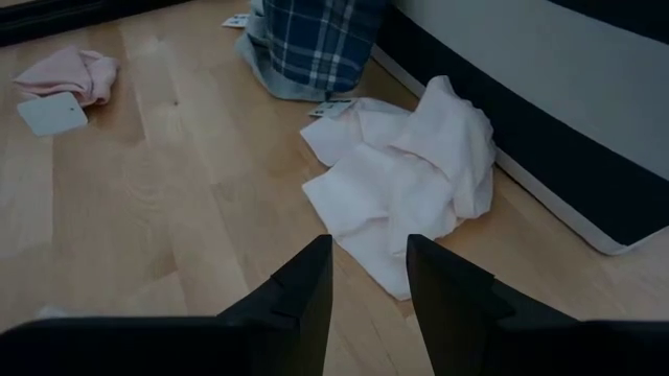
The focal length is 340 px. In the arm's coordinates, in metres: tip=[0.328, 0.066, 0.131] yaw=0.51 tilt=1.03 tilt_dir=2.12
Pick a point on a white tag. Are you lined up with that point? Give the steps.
White tag: at (52, 114)
Spot straight below the gripper: (368, 351)
Offset right in the picture ≈ -0.305 m
Offset up in the picture ≈ 0.217 m
Picture right, in the arm's axes = (cos(yaw), sin(yaw)) = (cos(0.51), sin(0.51)) = (0.873, 0.488)
Picture up, in the arm's axes = (-sin(yaw), cos(yaw)) = (-0.488, 0.873)
Move = offset right * picture right + offset up * picture up = -0.305 * (0.873, 0.488) + 0.217 * (-0.488, 0.873) = (-0.372, 0.041) m
Target = tip + move = (0.328, 0.066) + (-0.372, 0.041) = (-0.044, 0.107) m
Distance to move = sqrt((-0.372)^2 + 0.041^2) = 0.374 m
Lined up (within 0.02 m)? 0.374 >= 0.02, so no
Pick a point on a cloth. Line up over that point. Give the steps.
Cloth: at (405, 184)
Spot straight below the gripper: (368, 351)
Offset right in the picture ≈ 0.030 m
Offset up in the picture ≈ 0.098 m
Picture right, in the arm's axes = (cos(yaw), sin(yaw)) = (cos(0.51), sin(0.51)) = (0.873, 0.488)
Picture up, in the arm's axes = (-sin(yaw), cos(yaw)) = (-0.488, 0.873)
Move = offset right * picture right + offset up * picture up = 0.030 * (0.873, 0.488) + 0.098 * (-0.488, 0.873) = (-0.022, 0.100) m
Target = tip + move = (0.328, 0.066) + (-0.022, 0.100) = (0.306, 0.166) m
Distance to move = sqrt((-0.022)^2 + 0.100^2) = 0.102 m
Already lined up (within 0.02 m)? 0.102 >= 0.02, so no
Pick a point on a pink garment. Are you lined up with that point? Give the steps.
Pink garment: at (75, 71)
Spot straight below the gripper: (368, 351)
Offset right in the picture ≈ -0.304 m
Offset up in the picture ≈ 0.276 m
Picture right, in the arm's axes = (cos(yaw), sin(yaw)) = (cos(0.51), sin(0.51)) = (0.873, 0.488)
Picture up, in the arm's axes = (-sin(yaw), cos(yaw)) = (-0.488, 0.873)
Move = offset right * picture right + offset up * picture up = -0.304 * (0.873, 0.488) + 0.276 * (-0.488, 0.873) = (-0.400, 0.093) m
Target = tip + move = (0.328, 0.066) + (-0.400, 0.093) = (-0.072, 0.159) m
Distance to move = sqrt((-0.400)^2 + 0.093^2) = 0.411 m
Lined up (within 0.02 m)? 0.411 >= 0.02, so no
